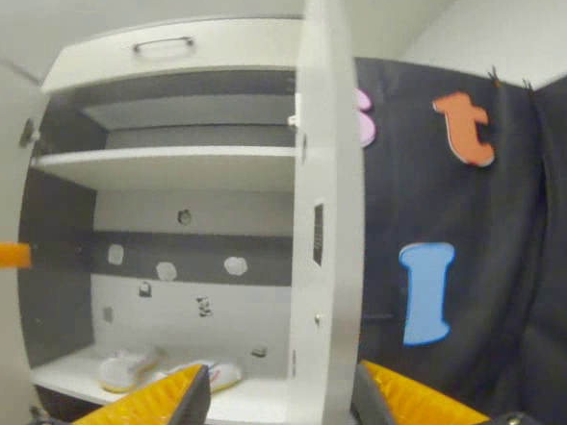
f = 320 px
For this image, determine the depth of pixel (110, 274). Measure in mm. 650 millimetres
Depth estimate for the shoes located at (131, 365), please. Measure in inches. 18 inches
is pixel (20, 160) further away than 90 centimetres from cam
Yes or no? No
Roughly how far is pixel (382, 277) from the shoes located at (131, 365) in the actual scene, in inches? 23 inches
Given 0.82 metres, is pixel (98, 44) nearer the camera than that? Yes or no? Yes
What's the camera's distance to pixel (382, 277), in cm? 68 centimetres
